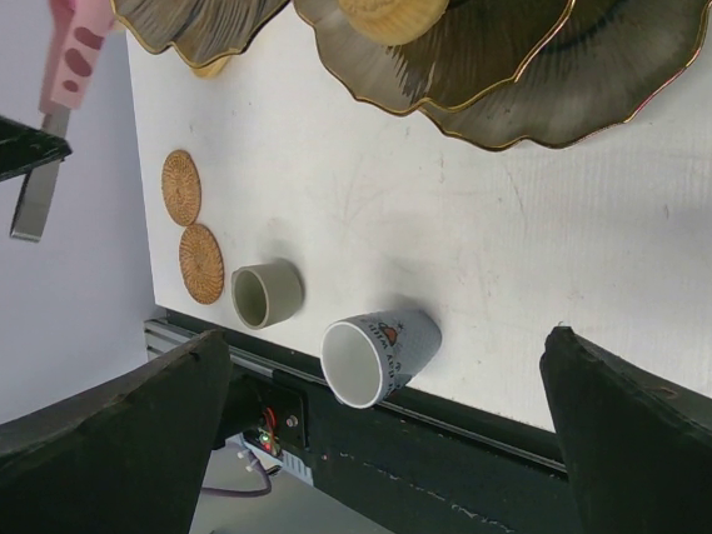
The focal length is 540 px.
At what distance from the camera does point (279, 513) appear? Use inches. It's about 27.5 inches away.
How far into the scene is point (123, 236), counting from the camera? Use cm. It's 85.8 centimeters away.
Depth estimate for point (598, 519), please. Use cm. The depth is 10.6 centimeters.
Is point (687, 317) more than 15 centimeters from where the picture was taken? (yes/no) Yes.
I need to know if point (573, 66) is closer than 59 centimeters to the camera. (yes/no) Yes.
